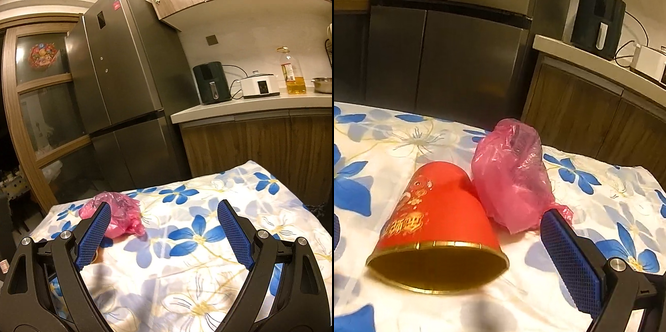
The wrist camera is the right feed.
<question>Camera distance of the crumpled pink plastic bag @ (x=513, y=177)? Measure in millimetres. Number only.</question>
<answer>181</answer>
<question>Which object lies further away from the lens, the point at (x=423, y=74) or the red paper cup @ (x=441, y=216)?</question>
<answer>point at (x=423, y=74)</answer>
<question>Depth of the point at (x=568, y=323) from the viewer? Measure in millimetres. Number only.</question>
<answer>153</answer>
